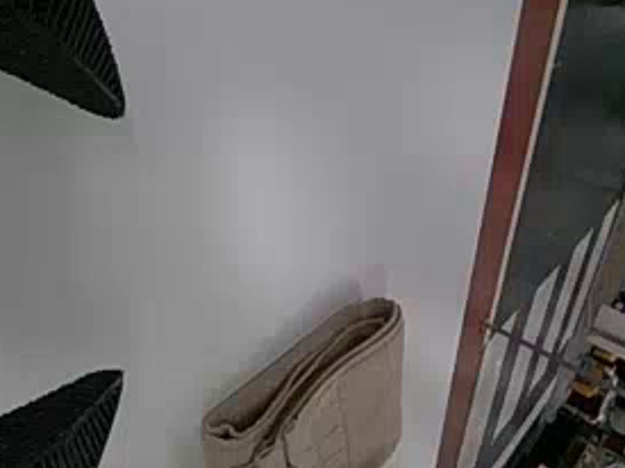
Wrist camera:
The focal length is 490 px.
which one closer to camera, the towel located at (339, 416) or point (501, 319)? Answer: towel located at (339, 416)
How far from the camera would you say point (578, 241) is in m? Answer: 4.75
Say the depth of point (498, 201). Measure in m. Answer: 2.90
Which is nearer to the camera, would you say: point (192, 114) or point (478, 307)? Answer: point (192, 114)
What's the straight distance from the towel located at (339, 416) over to point (192, 114) in m? Answer: 0.28
Depth reading at point (569, 196) in m? Answer: 3.95
